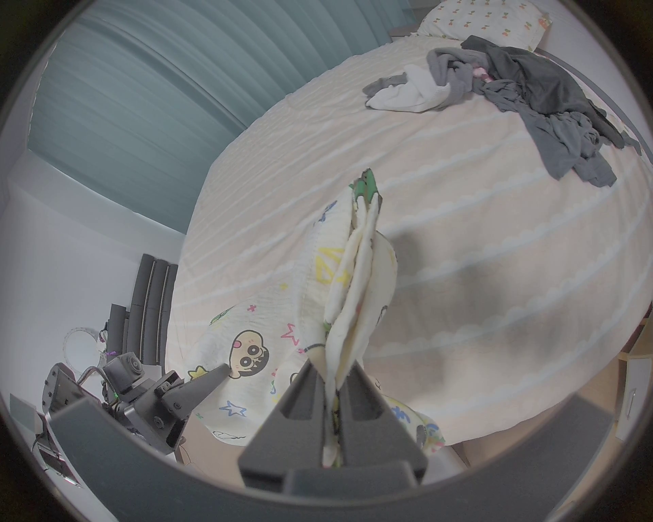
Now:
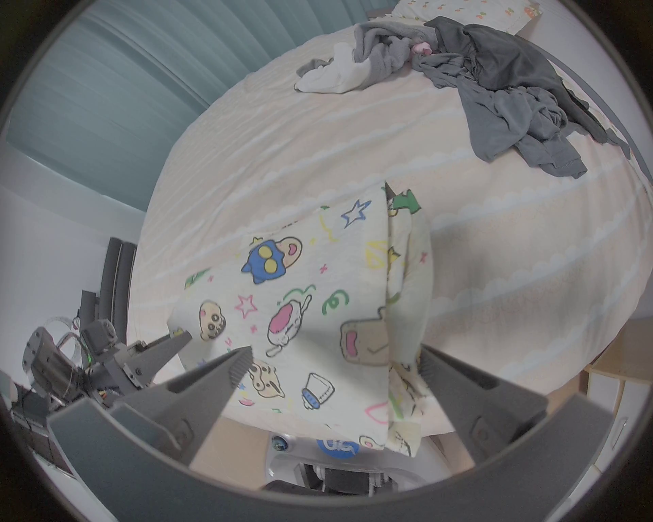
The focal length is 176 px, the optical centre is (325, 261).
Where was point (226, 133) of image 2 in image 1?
[287, 147]
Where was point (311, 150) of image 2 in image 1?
[414, 164]
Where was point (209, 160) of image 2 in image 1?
[273, 173]
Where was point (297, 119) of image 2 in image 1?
[382, 135]
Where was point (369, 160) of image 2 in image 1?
[476, 177]
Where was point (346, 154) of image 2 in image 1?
[452, 170]
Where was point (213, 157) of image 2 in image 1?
[278, 171]
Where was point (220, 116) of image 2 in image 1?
[269, 133]
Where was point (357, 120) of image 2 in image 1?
[449, 139]
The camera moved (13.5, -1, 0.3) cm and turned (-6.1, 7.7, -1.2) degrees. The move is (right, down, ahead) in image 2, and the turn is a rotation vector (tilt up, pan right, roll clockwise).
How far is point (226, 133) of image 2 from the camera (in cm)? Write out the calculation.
Match in image 1: (287, 147)
Lens distortion: too large to triangulate
Estimated depth ~ 42.5 cm
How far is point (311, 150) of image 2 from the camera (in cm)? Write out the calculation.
Match in image 1: (414, 164)
Lens distortion: too large to triangulate
Estimated depth ~ 23.9 cm
